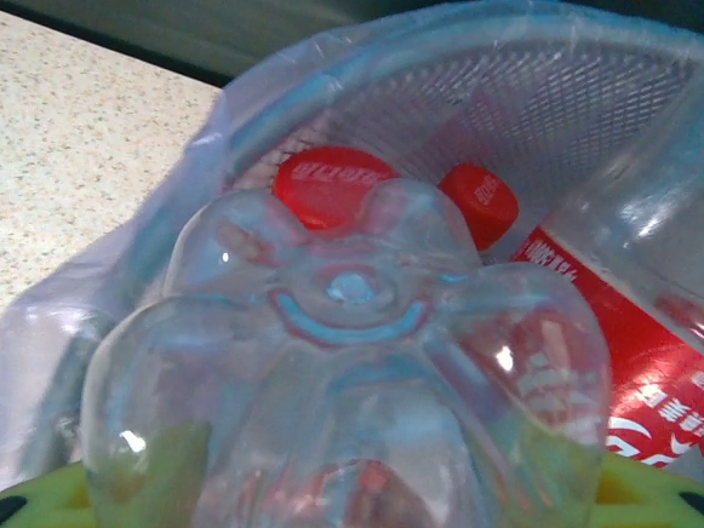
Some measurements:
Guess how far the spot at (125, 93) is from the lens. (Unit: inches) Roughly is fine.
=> 15 inches.
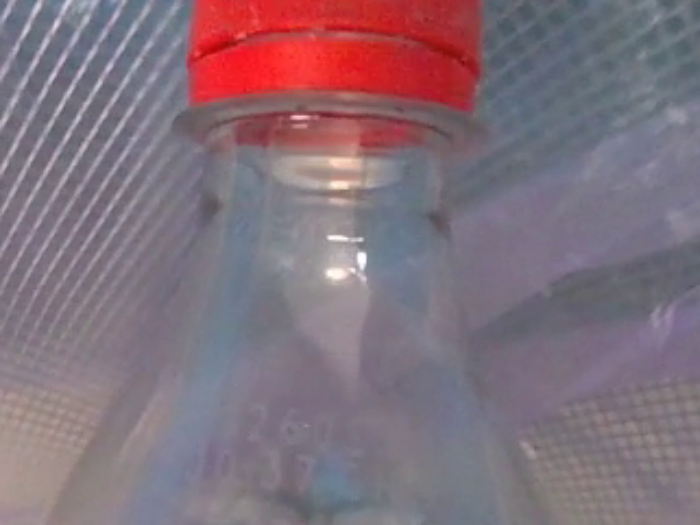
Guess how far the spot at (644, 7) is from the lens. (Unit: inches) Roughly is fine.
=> 5 inches.
